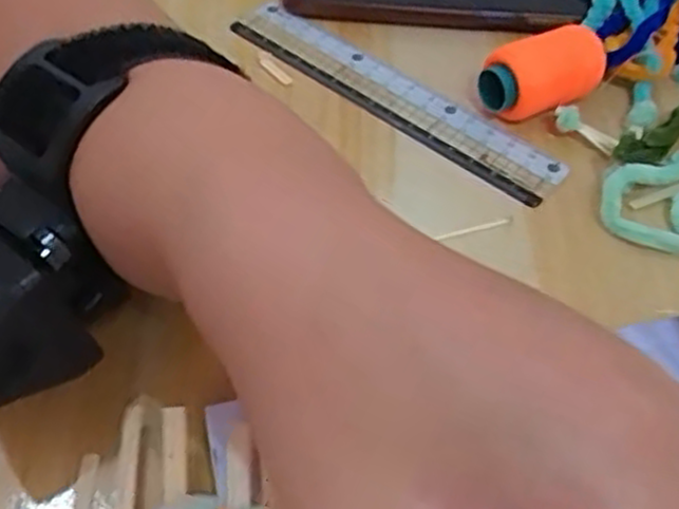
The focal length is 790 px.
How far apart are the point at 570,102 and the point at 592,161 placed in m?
0.025

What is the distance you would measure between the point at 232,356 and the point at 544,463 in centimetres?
6.3

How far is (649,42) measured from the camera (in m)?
0.338

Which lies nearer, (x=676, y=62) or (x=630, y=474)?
(x=630, y=474)

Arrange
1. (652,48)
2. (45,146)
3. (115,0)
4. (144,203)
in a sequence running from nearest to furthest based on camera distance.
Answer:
(144,203), (45,146), (115,0), (652,48)

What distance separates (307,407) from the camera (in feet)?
0.476

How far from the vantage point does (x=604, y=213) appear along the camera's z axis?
0.959 feet

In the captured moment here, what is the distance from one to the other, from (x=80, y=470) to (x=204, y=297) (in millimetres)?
89

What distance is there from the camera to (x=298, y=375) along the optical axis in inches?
5.81

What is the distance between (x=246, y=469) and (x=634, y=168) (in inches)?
7.16

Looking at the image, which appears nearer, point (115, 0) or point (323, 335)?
point (323, 335)

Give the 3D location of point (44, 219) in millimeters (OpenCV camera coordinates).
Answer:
(-79, -10, 216)

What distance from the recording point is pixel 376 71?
0.343 metres

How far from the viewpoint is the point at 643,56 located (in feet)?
1.102

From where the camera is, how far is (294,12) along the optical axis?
36.4 centimetres

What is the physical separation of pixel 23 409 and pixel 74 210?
0.222 ft

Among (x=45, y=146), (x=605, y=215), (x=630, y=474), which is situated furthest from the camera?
(x=605, y=215)

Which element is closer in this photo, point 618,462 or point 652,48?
point 618,462

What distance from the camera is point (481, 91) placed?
12.66 inches

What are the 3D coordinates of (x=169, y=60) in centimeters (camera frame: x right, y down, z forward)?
(-4.4, -5.0, 20.6)

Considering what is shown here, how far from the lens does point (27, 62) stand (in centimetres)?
21.4

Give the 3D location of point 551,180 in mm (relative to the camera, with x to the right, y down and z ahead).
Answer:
(83, -29, 309)

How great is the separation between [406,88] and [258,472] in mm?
184
